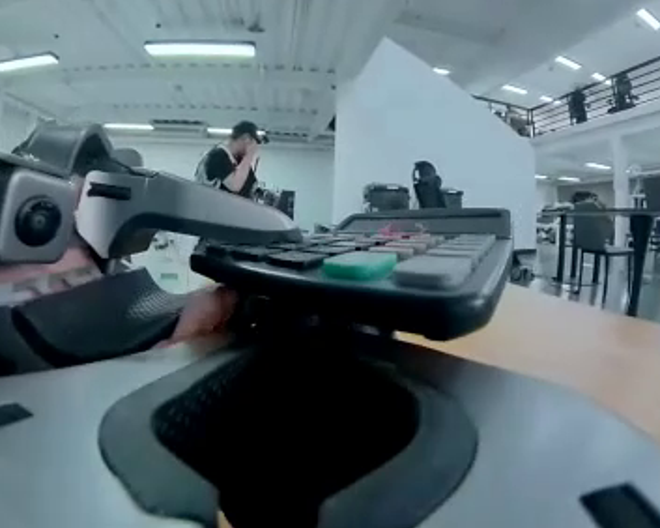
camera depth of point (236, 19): 2.01 m.
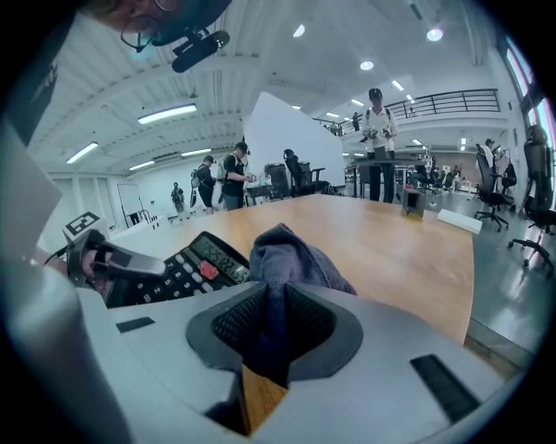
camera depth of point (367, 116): 1.23 m.
